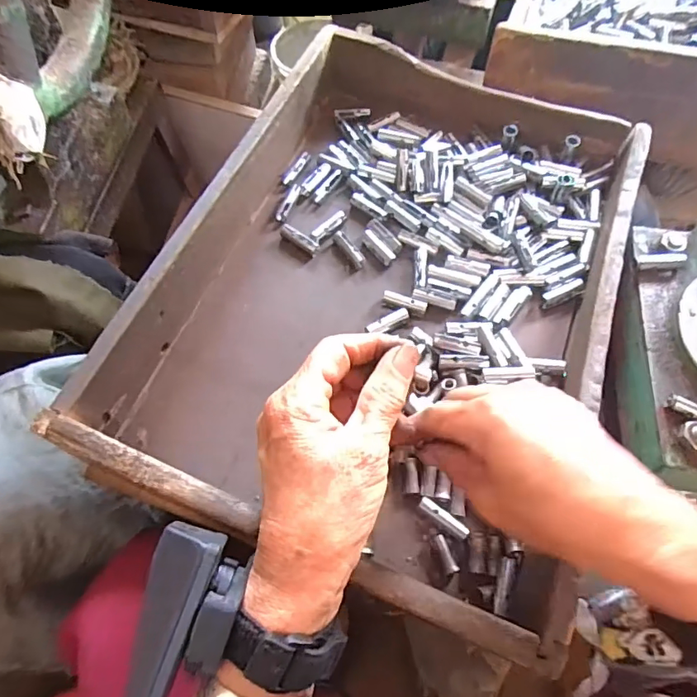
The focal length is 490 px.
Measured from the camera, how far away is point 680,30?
0.513m

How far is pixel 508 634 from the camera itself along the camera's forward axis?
253mm

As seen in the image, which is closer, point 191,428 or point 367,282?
point 191,428

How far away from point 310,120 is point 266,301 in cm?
21.7

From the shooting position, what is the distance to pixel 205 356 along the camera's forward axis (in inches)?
15.38

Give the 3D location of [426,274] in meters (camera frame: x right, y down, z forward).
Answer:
(0.067, -0.063, 0.421)

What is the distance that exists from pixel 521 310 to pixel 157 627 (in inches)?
13.32

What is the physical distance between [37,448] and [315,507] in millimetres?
250

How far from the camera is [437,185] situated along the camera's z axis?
45.1 centimetres

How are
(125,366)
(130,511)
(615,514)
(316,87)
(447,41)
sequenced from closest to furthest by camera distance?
1. (615,514)
2. (125,366)
3. (130,511)
4. (316,87)
5. (447,41)

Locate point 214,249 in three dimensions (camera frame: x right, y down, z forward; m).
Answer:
(-0.111, -0.082, 0.408)

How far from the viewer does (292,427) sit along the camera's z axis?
9.25 inches

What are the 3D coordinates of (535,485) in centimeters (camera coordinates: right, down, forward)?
(8.4, 6.1, 22.0)

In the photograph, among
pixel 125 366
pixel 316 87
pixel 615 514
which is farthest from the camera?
pixel 316 87

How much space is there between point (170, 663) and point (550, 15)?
73.7cm

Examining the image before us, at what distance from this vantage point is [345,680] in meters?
0.637

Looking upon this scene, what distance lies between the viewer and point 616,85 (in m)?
0.486

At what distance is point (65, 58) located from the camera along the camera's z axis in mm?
407

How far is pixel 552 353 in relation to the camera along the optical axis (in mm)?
392

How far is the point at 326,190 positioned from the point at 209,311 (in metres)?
0.162

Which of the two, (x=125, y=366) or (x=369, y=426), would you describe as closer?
(x=369, y=426)

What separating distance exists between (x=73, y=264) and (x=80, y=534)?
268mm

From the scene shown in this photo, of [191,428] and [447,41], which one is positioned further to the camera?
[447,41]
